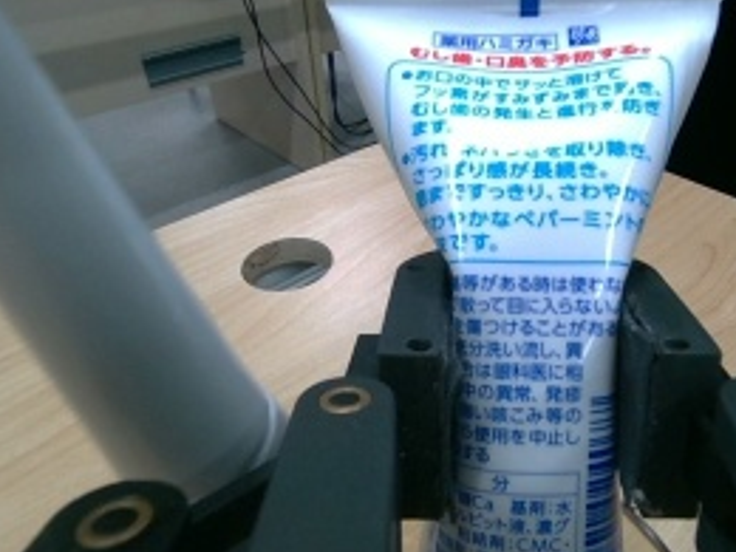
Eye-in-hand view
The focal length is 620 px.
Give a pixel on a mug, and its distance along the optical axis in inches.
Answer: Can't see any mug.
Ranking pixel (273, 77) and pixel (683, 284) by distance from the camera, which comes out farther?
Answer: pixel (273, 77)
